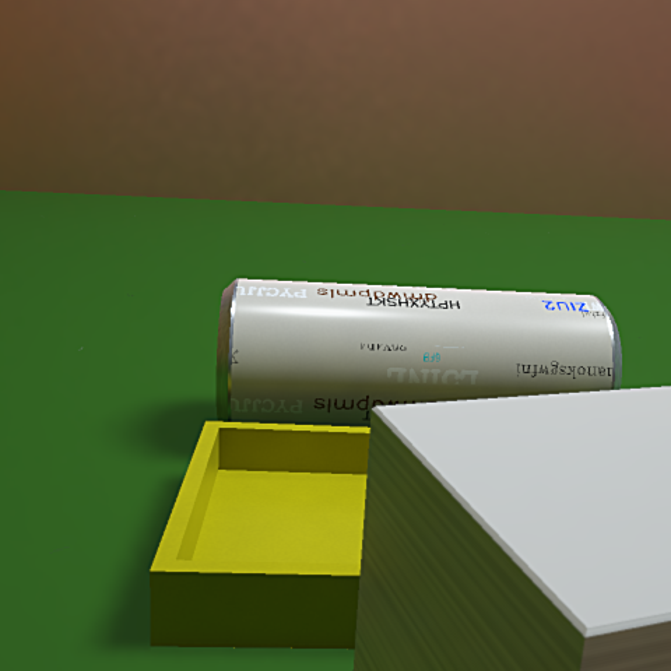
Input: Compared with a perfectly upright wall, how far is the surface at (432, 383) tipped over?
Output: about 3 degrees
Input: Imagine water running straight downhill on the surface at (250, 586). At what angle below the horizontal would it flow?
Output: about 90 degrees
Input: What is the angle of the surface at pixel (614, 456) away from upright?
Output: about 90 degrees
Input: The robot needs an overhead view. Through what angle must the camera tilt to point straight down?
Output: about 74 degrees
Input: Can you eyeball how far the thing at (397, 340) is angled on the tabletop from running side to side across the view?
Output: about 3 degrees
